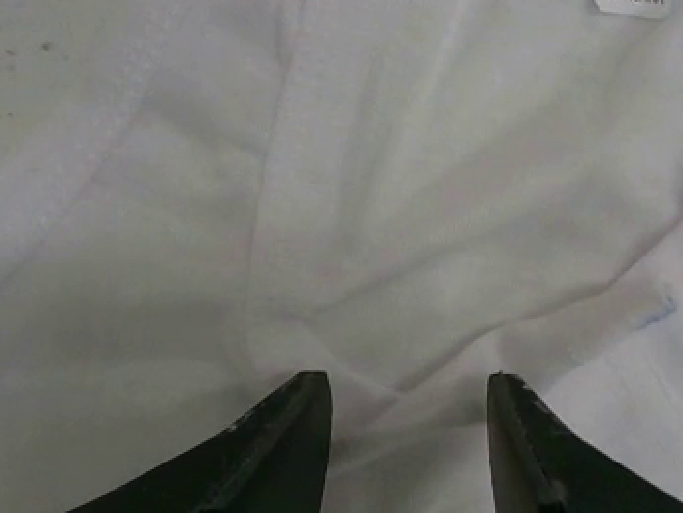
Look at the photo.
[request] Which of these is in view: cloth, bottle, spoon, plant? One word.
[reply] Cloth
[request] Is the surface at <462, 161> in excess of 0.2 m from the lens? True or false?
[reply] false
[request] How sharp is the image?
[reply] Soft and slightly blurry
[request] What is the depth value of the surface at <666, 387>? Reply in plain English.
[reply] Depth: 0.170 m.
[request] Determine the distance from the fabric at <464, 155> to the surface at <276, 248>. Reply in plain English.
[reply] Best guess: 0.044 m.
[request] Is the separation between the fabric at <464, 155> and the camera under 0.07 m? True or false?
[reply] false
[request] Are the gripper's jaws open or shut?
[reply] Open, with a gap between
